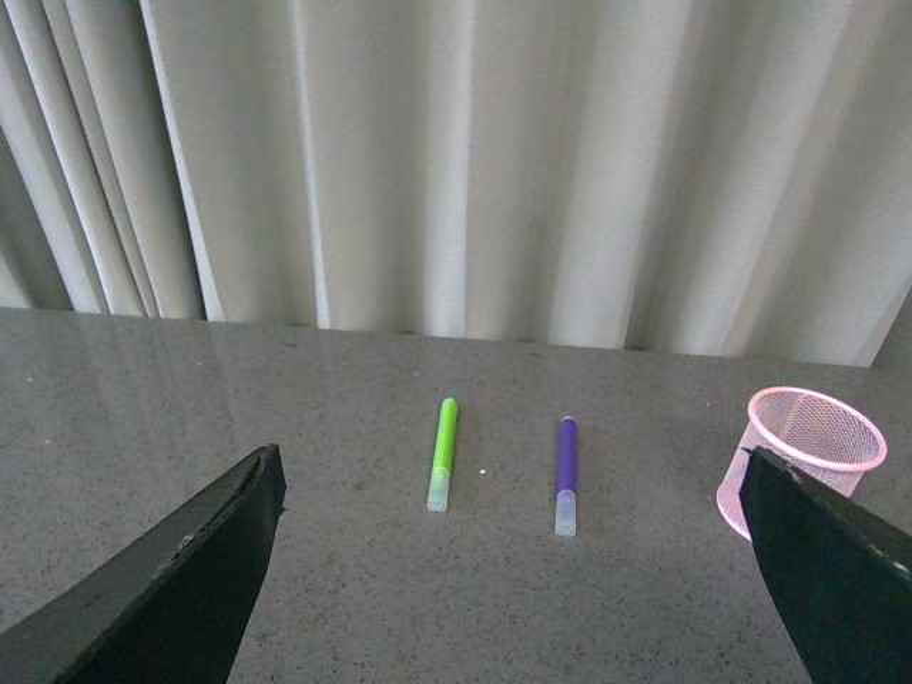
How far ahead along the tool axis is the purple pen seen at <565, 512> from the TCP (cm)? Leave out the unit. 24.4
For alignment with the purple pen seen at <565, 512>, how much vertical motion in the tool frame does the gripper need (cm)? down: 26.3
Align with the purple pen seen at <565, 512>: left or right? right
